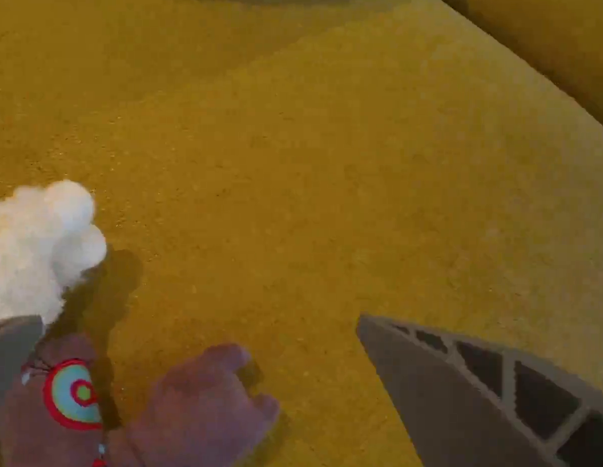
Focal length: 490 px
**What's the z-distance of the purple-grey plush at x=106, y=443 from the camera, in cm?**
18.8

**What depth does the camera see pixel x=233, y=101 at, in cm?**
29.2

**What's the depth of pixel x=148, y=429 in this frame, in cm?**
18.9

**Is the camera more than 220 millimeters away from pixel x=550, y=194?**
yes

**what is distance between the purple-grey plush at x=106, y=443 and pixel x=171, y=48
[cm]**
23.4

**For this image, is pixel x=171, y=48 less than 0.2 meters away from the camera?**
no

